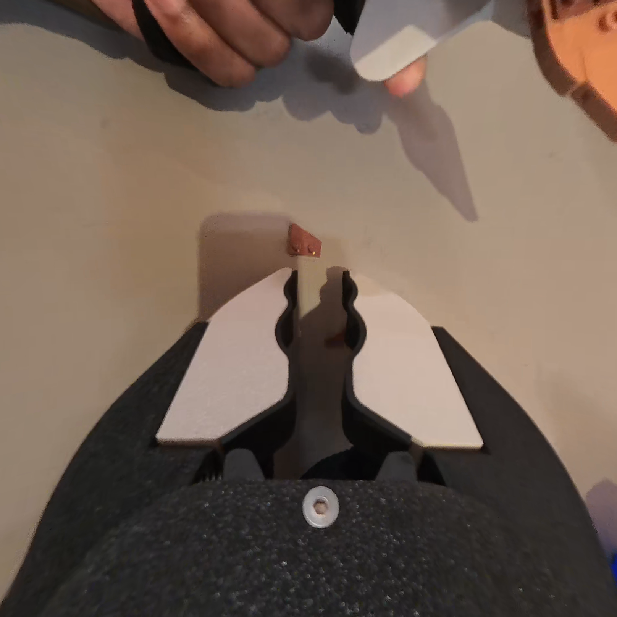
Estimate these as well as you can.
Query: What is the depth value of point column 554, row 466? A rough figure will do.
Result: 6 cm, roughly.
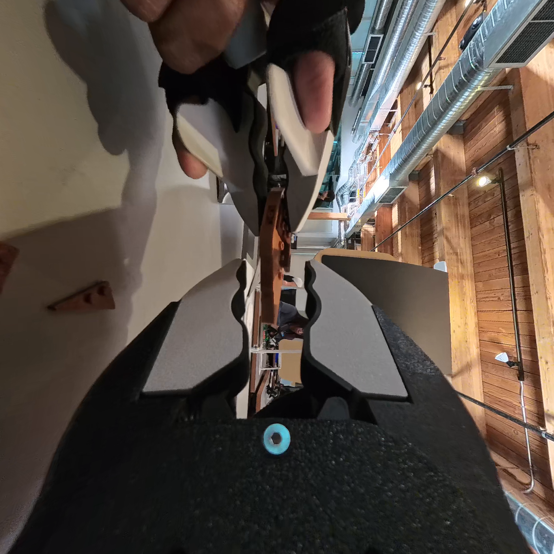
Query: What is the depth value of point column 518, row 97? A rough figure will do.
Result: 227 cm, roughly.
